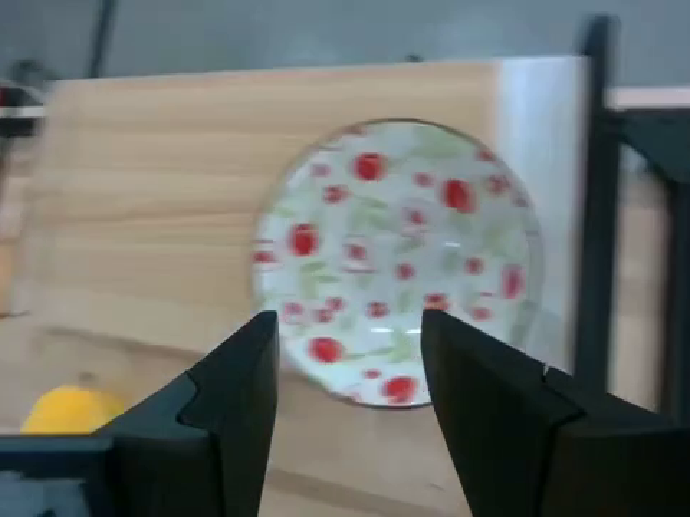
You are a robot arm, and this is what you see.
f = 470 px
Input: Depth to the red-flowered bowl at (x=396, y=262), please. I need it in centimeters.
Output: 23 centimeters
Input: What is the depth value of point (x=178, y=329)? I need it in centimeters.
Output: 31 centimeters
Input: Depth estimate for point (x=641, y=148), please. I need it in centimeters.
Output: 37 centimeters
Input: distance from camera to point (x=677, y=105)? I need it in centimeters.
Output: 37 centimeters
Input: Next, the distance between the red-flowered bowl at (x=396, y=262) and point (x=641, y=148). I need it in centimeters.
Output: 27 centimeters
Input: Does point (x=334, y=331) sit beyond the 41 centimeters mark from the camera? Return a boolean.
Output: false
